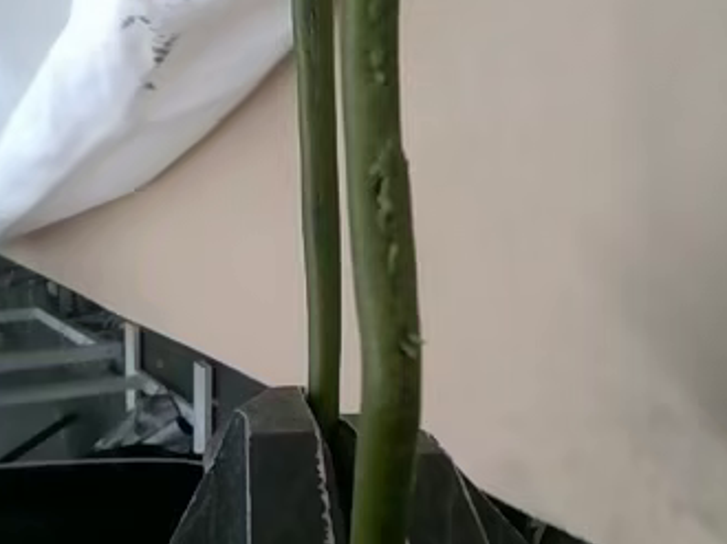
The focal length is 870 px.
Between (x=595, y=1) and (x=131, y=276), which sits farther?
(x=131, y=276)

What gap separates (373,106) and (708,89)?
95mm

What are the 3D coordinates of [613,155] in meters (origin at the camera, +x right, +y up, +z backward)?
(0.040, 0.019, -0.150)

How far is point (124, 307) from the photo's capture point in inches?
12.50

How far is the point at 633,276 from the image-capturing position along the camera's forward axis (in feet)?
0.489

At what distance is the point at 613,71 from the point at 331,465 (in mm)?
101

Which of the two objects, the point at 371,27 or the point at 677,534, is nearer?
the point at 371,27

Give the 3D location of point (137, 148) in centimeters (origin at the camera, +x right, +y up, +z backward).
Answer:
(-6.7, 3.6, -25.8)

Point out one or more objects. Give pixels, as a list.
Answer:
- thin greenish wire [380,236]

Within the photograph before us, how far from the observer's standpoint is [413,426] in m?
0.061

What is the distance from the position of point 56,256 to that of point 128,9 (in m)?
0.192

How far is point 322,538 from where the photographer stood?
0.063 meters

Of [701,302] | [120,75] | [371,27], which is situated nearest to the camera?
[371,27]

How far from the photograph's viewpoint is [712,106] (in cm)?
13.8

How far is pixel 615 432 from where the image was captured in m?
0.154

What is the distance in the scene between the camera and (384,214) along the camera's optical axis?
0.058 metres

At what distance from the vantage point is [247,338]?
0.808 ft

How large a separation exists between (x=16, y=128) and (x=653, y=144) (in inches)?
7.89
